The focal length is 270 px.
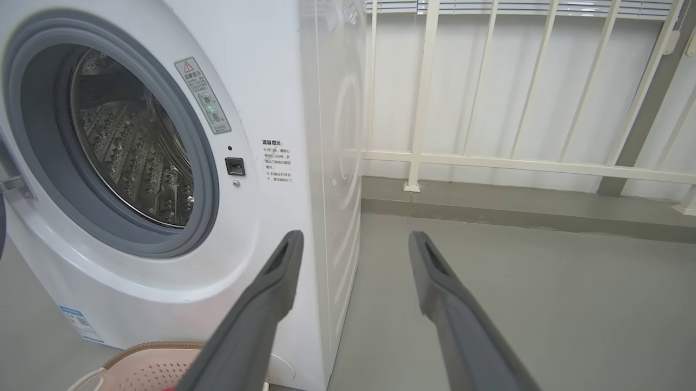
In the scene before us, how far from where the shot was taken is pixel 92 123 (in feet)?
1.76

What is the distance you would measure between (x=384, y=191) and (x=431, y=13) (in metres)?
0.69

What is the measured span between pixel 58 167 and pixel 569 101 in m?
1.57

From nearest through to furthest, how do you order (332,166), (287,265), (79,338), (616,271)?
(287,265), (332,166), (79,338), (616,271)

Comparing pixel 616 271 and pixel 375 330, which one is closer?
pixel 375 330

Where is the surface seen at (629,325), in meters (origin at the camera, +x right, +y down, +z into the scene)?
(0.749, 0.284, 0.661)

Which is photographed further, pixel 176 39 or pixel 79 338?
pixel 79 338

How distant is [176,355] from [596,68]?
1575 millimetres

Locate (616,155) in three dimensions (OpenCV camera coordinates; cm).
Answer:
(116.9, -27.3, 109.7)

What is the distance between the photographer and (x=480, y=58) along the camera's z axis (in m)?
1.04

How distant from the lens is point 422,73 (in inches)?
39.95

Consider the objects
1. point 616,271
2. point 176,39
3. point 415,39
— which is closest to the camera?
point 176,39

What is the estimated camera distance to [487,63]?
1.00 metres

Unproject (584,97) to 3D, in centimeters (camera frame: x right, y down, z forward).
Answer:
(92.4, -47.0, 99.2)

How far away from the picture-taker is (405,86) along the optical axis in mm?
1136

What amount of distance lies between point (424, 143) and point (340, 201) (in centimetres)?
90.1

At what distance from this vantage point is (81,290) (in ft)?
1.62

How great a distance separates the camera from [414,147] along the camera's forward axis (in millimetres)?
1168

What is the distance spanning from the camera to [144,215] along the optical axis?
1.657 ft

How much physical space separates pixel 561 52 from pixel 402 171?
77.0 cm

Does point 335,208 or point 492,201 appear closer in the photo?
point 335,208

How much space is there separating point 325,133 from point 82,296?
22.78 inches

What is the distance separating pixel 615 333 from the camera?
64.5 centimetres
